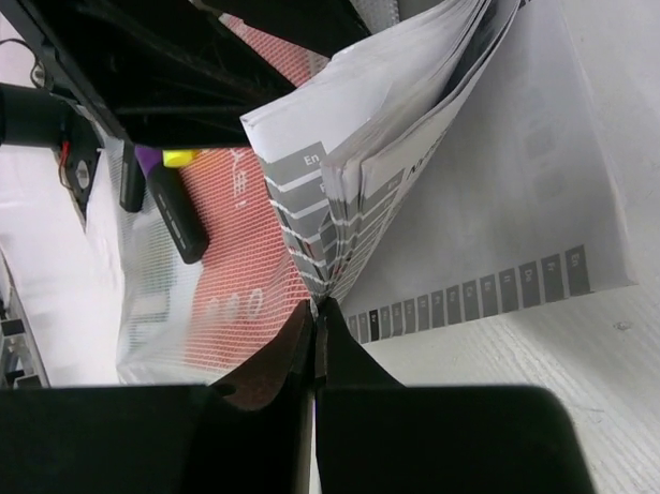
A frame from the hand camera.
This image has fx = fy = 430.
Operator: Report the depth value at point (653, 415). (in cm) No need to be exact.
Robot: 14 centimetres
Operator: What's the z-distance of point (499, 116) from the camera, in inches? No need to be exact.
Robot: 6 inches
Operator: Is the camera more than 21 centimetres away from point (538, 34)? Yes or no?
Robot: no
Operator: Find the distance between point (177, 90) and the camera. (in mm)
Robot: 140 millimetres
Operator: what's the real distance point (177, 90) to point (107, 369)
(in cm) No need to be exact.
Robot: 44 centimetres
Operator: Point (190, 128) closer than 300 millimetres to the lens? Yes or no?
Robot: yes
